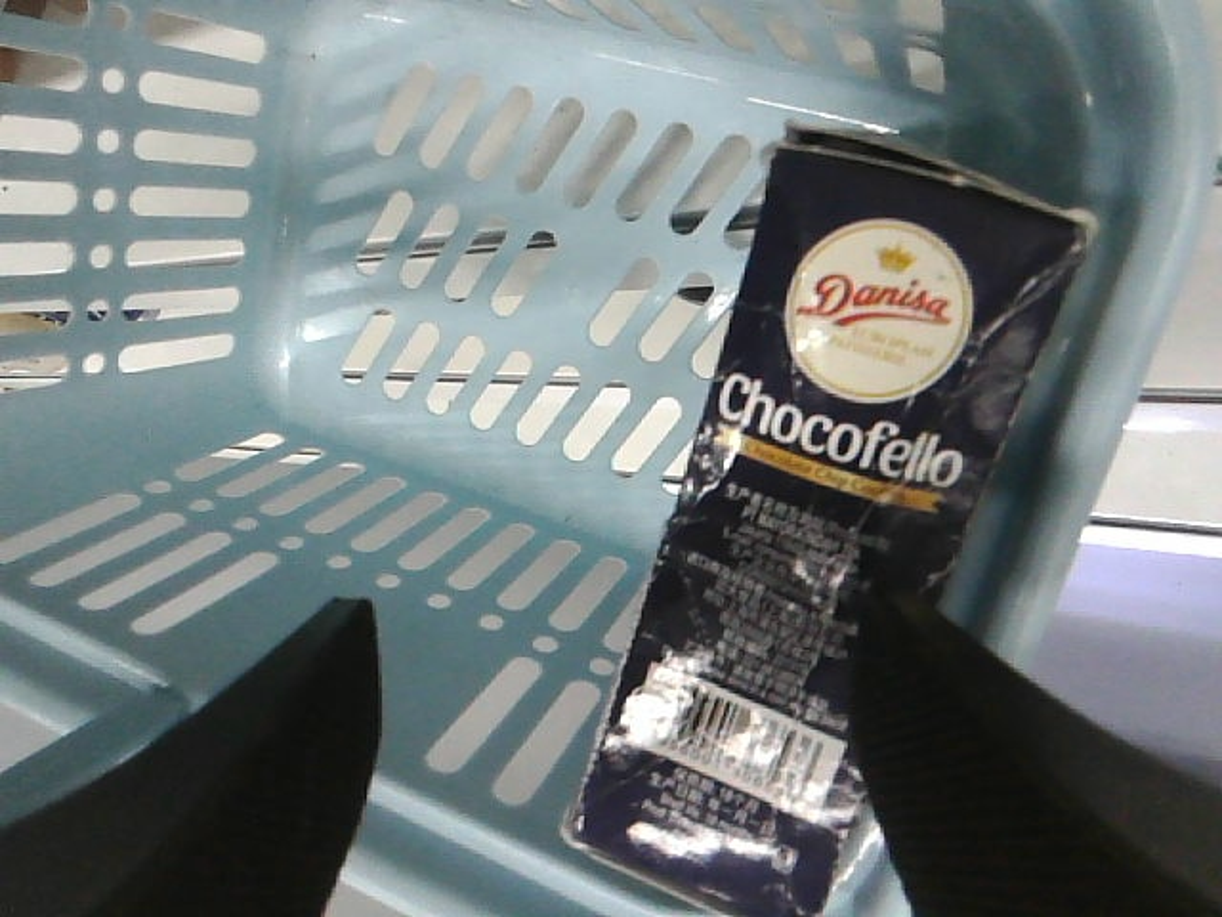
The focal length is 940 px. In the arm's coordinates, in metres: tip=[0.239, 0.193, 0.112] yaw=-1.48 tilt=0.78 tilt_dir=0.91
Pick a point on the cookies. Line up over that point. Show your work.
Cookies: pixel (841, 554)
Going straight down, the gripper lands at: (693, 649)
Gap right in the picture ≈ 0.021 m
Gap up in the picture ≈ 0.014 m
Picture right, in the arm's axes = (cos(yaw), sin(yaw)) = (cos(-1.48), sin(-1.48)) = (0.091, -0.996)
Picture up, in the arm's axes = (-sin(yaw), cos(yaw)) = (0.996, 0.091)
Move = gap right · picture right + gap up · picture up = 0.021 · (0.091, -0.996) + 0.014 · (0.996, 0.091) = (0.016, -0.020) m
Target = tip + move = (0.239, 0.193) + (0.016, -0.020) = (0.255, 0.173) m
Length of the move = √(0.016² + (-0.020)²) = 0.026 m
Already lined up (within 0.02 m)? 0.026 ≥ 0.02, so no
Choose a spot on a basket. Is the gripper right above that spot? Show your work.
Basket: pixel (289, 480)
Going straight down, the gripper lands at: (693, 649)
Gap right in the picture ≈ -0.194 m
Gap up in the picture ≈ 0.036 m
Picture right, in the arm's axes = (cos(yaw), sin(yaw)) = (cos(-1.48), sin(-1.48)) = (0.091, -0.996)
Picture up, in the arm's axes = (-sin(yaw), cos(yaw)) = (0.996, 0.091)
Move = gap right · picture right + gap up · picture up = -0.194 · (0.091, -0.996) + 0.036 · (0.996, 0.091) = (0.018, 0.197) m
Target = tip + move = (0.239, 0.193) + (0.018, 0.197) = (0.257, 0.390) m
Length of the move = √(0.018² + 0.197²) = 0.198 m
Lined up (within 0.02 m)? 0.198 ≥ 0.02, so no
